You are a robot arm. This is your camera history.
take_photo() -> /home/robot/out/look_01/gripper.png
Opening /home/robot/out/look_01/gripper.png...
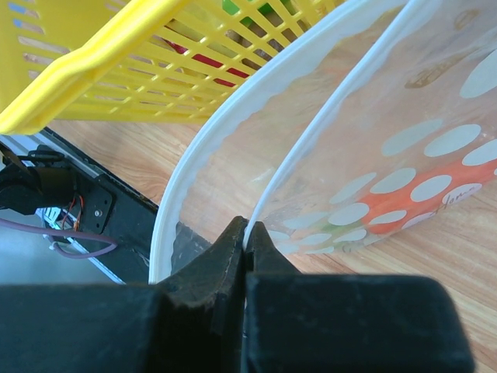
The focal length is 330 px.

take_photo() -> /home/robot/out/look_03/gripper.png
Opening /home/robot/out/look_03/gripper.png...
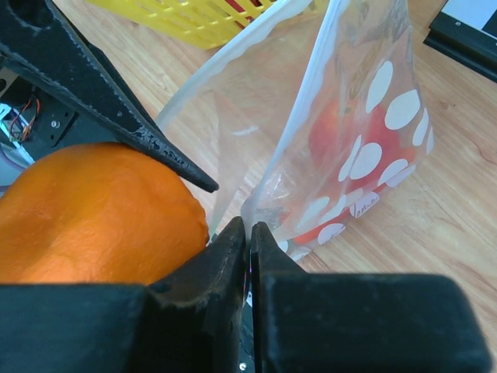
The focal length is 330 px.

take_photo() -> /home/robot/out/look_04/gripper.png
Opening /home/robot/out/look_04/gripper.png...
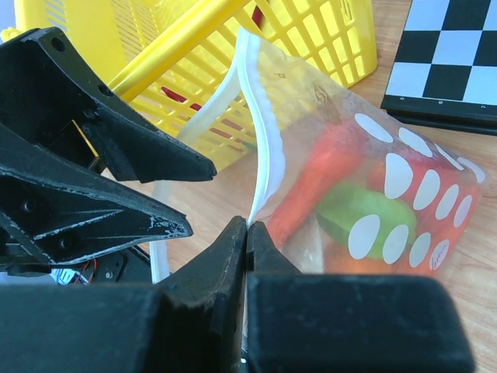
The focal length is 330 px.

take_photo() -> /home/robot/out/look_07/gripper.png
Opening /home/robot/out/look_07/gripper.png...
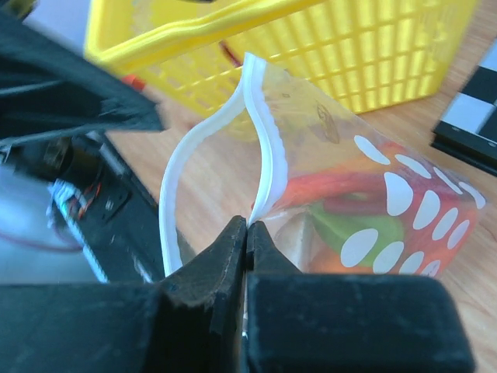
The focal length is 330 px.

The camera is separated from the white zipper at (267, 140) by 14 centimeters.
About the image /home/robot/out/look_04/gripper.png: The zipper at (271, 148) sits 14 centimeters from the camera.
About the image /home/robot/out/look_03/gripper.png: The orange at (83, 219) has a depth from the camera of 9 centimeters.
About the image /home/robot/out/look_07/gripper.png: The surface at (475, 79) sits 33 centimeters from the camera.
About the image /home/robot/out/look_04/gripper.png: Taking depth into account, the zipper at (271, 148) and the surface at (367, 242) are 9 centimeters apart.
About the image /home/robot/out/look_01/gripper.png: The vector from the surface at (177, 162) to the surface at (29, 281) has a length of 39 centimeters.
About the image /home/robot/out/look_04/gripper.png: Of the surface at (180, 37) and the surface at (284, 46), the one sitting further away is the surface at (284, 46).
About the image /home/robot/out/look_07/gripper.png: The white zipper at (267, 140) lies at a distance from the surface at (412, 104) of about 33 centimeters.
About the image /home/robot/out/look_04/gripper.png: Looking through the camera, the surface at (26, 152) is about 15 centimeters away.
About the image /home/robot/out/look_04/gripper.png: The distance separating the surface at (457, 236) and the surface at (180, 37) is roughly 27 centimeters.
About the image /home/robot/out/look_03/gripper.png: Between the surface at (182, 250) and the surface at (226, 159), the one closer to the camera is the surface at (182, 250).
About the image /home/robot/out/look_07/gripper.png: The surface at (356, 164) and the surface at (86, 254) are 48 centimeters apart.
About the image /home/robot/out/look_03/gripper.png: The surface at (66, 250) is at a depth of 8 centimeters.
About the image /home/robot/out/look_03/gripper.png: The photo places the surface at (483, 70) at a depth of 29 centimeters.
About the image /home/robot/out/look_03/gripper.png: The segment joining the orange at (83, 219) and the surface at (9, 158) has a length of 53 centimeters.
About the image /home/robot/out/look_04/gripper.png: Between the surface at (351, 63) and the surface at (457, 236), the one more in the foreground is the surface at (457, 236).
